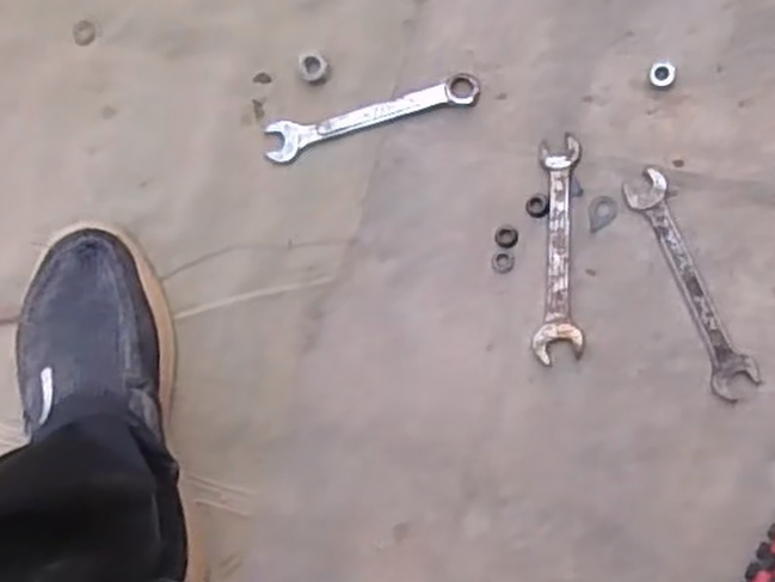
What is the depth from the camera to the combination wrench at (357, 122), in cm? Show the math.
Edges: (269, 148), (481, 92)
Real size parallel to the image plane ~ 15.2 cm
Apparent size = sqrt((481 - 269)**2 + (148 - 92)**2) = 219 px
Focal length ~ 940 px
Depth = focal length * real size / apparent size = 940 * 15.2 / 219 = 65.2 cm
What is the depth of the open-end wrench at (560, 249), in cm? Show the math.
Edges: (550, 146), (550, 364)
Real size parallel to the image plane ~ 14.6 cm
Apparent size = 364 - 146 = 218 px
Depth = focal length * real size / apparent size = 940 * 14.6 / 218 = 63.0 cm
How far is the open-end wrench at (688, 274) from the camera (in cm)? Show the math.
Edges: (633, 182), (738, 400)
Real size parallel to the image plane ~ 15.9 cm
Apparent size = sqrt((738 - 633)**2 + (400 - 182)**2) = 242 px
Depth = focal length * real size / apparent size = 940 * 15.9 / 242 = 61.8 cm
